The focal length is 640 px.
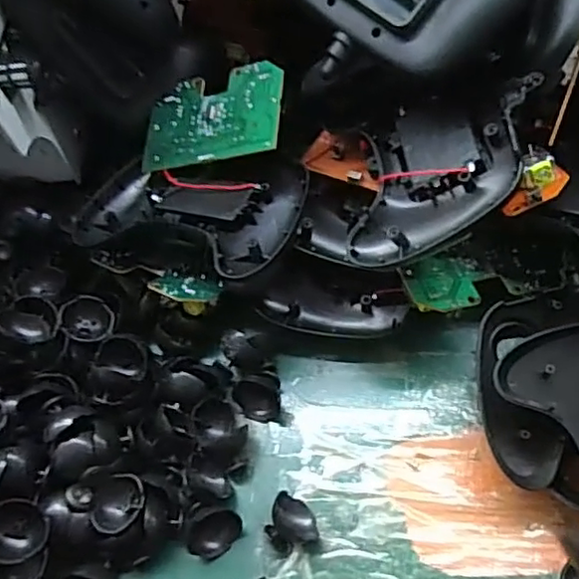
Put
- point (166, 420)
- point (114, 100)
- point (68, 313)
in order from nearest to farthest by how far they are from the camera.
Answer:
1. point (166, 420)
2. point (68, 313)
3. point (114, 100)

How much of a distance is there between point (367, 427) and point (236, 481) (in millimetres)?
73

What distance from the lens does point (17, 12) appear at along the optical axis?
361 millimetres

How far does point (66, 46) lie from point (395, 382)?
26.0 centimetres

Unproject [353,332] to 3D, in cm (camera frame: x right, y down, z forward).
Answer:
(3.6, 2.5, 34.4)

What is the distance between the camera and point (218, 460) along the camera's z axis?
1.063 feet

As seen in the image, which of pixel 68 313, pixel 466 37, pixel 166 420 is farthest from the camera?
pixel 68 313

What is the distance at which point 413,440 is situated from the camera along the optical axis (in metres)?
0.322

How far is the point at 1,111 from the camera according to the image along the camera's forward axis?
35.0 centimetres

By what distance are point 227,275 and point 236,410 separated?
7.4 centimetres

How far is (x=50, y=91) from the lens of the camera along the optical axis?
391mm

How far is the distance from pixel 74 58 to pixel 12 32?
36 mm

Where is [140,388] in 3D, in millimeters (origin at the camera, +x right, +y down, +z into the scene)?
(-75, 52, 332)

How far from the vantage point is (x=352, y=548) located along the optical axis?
297 millimetres

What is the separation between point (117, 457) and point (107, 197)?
0.500 ft

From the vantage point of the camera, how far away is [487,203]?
0.287m

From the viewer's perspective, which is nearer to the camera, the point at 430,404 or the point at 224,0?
the point at 430,404

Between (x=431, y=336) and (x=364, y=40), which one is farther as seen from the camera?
(x=431, y=336)

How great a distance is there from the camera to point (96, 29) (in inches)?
14.82

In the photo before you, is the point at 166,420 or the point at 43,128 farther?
the point at 43,128

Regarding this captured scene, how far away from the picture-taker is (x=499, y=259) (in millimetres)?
342

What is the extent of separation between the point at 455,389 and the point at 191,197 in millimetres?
180

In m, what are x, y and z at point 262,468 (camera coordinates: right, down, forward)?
(-0.013, 0.093, 0.326)
